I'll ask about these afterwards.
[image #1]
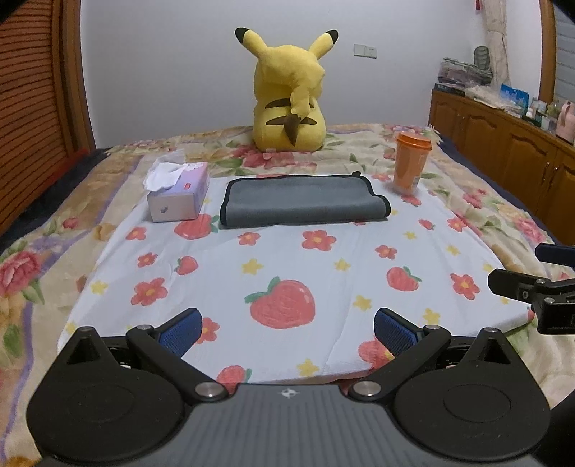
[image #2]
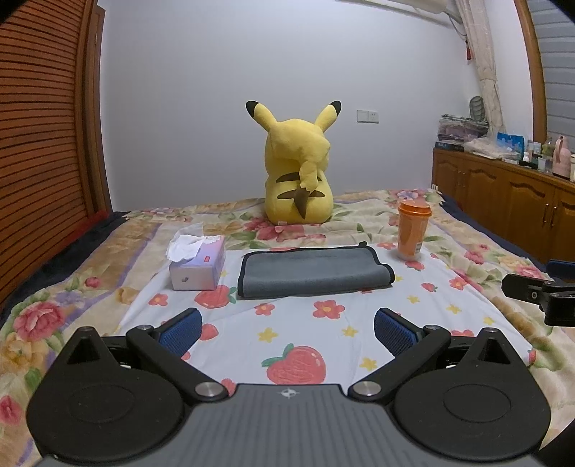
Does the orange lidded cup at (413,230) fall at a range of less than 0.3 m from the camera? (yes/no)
no
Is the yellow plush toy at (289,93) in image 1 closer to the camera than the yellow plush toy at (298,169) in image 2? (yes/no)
yes
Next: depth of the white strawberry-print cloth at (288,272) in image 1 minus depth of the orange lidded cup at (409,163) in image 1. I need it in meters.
-0.155
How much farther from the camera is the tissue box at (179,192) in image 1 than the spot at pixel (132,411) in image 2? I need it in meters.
0.383
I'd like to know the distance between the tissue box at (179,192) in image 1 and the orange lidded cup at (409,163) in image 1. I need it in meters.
0.463
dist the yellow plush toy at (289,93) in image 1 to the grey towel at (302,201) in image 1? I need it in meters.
0.438
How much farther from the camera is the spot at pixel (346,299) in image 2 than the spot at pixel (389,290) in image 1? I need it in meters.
0.140
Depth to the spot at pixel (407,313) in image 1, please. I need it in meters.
0.302
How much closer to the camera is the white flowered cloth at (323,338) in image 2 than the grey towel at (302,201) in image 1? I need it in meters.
0.100
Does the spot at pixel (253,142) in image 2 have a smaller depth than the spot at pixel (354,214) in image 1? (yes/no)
no
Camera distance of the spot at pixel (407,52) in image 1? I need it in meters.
1.402
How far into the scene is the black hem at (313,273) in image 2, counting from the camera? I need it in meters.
0.526
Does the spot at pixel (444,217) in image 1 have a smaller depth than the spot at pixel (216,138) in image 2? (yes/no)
yes
